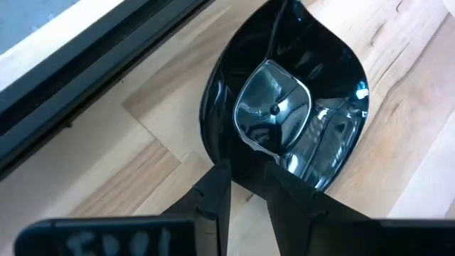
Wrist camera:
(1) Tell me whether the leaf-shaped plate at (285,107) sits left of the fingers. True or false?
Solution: False.
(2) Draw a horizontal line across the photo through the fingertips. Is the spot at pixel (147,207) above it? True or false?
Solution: False.
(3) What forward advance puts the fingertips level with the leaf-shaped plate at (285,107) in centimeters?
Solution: About 2.7 cm.
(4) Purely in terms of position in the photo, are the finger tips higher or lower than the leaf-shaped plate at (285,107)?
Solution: Lower.
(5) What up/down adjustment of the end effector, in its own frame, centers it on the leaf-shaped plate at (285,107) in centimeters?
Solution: Up: 2.4 cm.
